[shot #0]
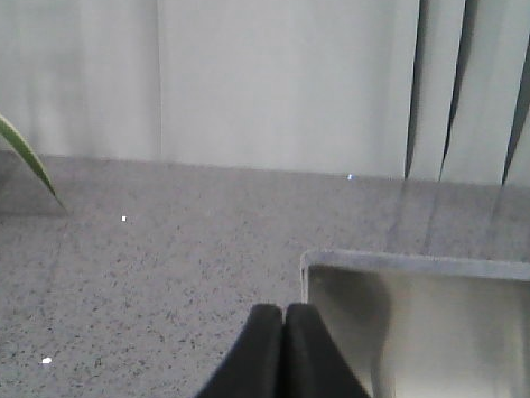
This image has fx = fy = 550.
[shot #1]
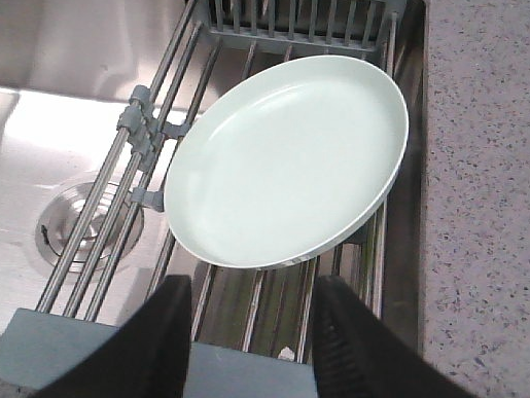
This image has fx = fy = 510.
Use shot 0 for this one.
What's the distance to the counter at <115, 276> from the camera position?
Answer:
409 millimetres
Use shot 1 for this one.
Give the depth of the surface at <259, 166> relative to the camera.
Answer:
371 millimetres
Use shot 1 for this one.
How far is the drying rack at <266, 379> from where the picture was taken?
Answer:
235 millimetres
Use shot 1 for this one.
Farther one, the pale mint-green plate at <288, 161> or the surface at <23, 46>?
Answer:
The surface at <23, 46>
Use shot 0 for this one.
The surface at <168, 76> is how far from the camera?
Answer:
579 millimetres
